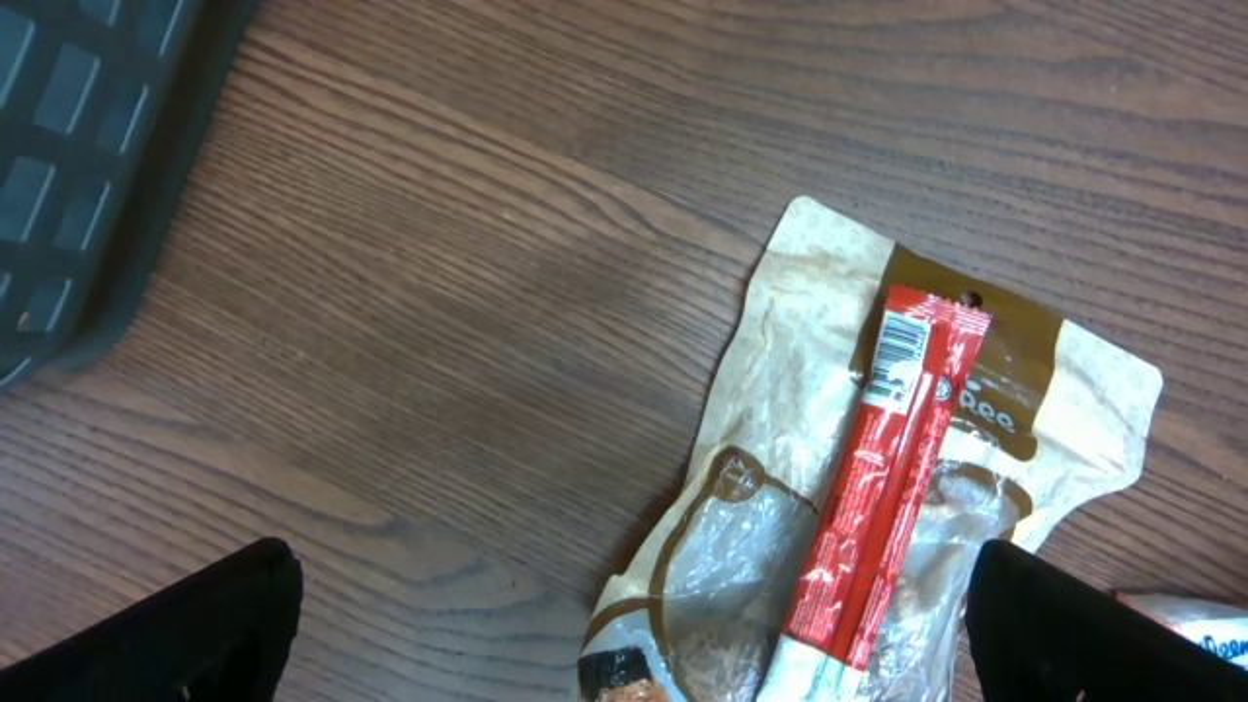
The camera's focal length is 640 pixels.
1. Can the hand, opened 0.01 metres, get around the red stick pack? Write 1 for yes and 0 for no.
0
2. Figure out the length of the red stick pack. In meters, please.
0.125
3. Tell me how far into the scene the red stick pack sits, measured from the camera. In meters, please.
0.214
